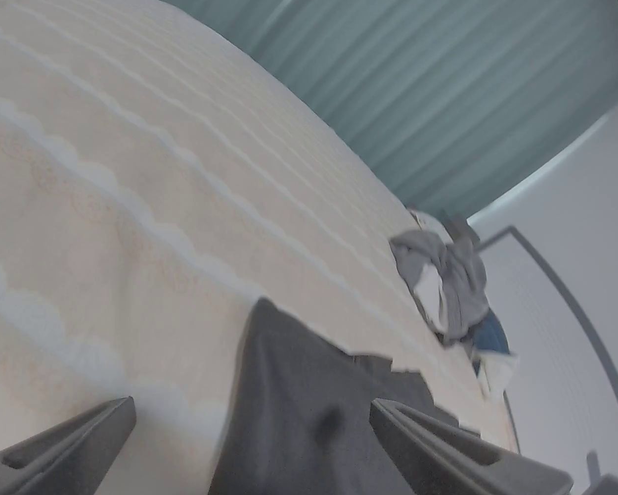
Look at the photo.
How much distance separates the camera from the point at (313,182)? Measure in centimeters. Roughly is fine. Its depth is about 37cm.
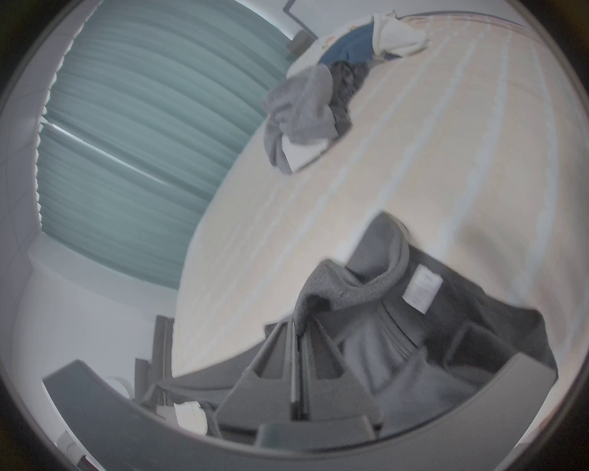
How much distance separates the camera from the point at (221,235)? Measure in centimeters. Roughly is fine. Its depth is about 56cm.
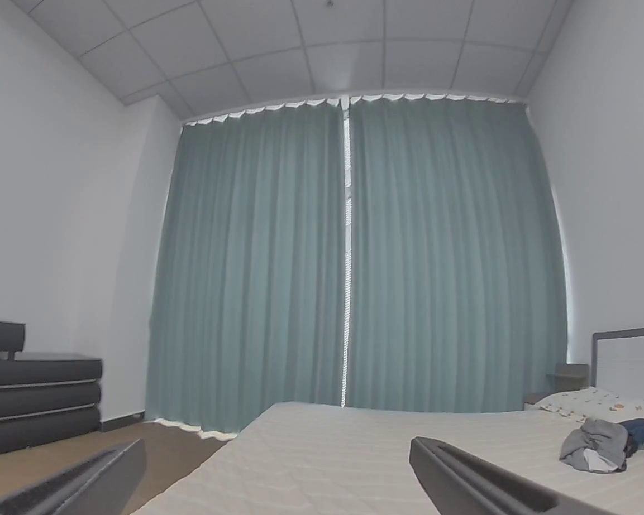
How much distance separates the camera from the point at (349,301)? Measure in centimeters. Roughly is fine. Its depth is about 203cm.
